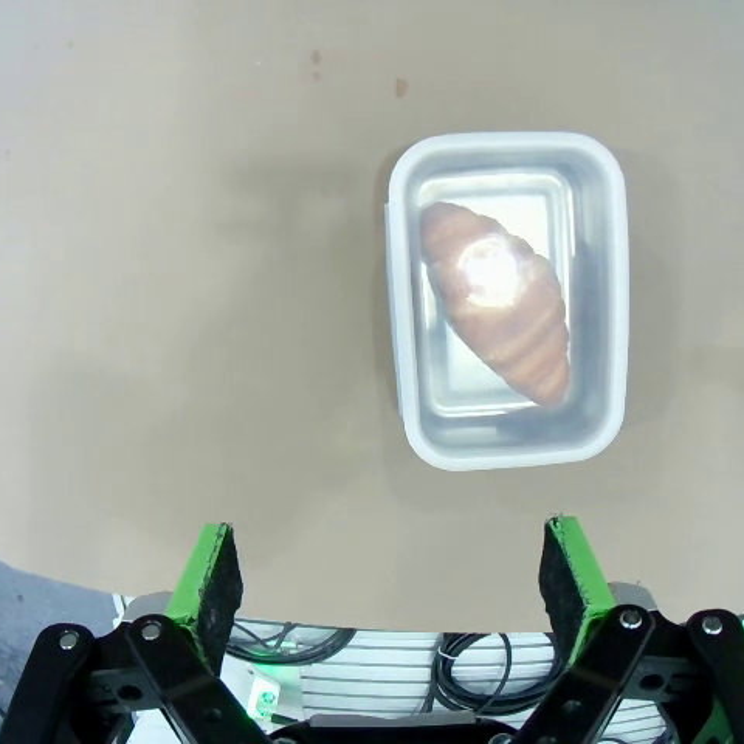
> Based on real dimensions, which is larger, the bread croissant at (498, 290) or the container at (549, 186)?
The container.
> the move from the bread croissant at (498, 290) to the container at (549, 186) in camera left/right, up/down, forward/back? Report lengths in inches.
Right: 1.7 in, up: 2.9 in and forward: 1.0 in.
